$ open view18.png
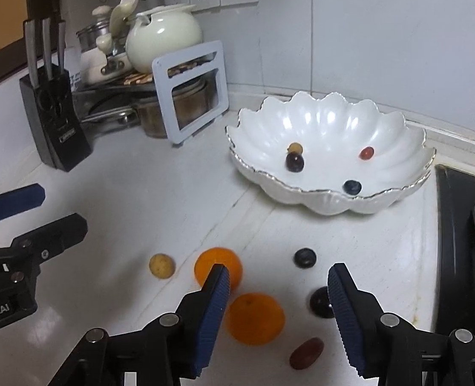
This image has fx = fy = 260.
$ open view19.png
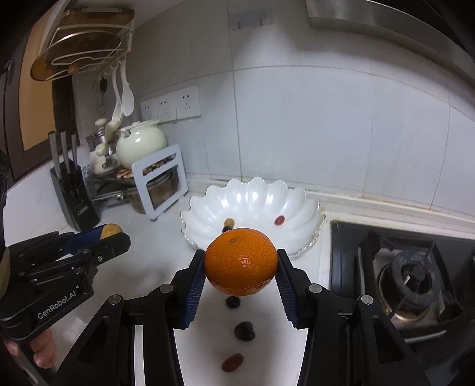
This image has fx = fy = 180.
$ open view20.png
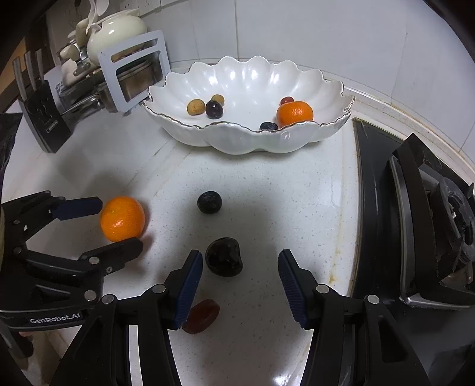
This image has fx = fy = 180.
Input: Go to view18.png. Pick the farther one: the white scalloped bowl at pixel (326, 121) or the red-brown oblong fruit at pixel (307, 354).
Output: the white scalloped bowl
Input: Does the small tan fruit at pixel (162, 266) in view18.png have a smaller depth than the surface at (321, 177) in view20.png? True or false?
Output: false
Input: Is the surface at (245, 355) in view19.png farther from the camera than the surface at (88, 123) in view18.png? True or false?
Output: false
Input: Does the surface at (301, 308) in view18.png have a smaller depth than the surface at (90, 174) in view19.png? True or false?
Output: true
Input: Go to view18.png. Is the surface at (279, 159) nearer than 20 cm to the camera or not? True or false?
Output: false
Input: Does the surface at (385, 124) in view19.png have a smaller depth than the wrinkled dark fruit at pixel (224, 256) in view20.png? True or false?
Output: false
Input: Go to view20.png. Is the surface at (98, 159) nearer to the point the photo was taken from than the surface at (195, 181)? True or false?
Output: false
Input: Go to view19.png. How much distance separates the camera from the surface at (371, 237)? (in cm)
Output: 26.6 cm
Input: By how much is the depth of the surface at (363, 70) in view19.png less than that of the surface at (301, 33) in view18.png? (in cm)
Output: 15.9 cm
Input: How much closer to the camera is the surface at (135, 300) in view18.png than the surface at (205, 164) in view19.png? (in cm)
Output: 30.3 cm
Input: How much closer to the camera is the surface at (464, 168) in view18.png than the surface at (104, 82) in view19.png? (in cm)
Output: 5.8 cm
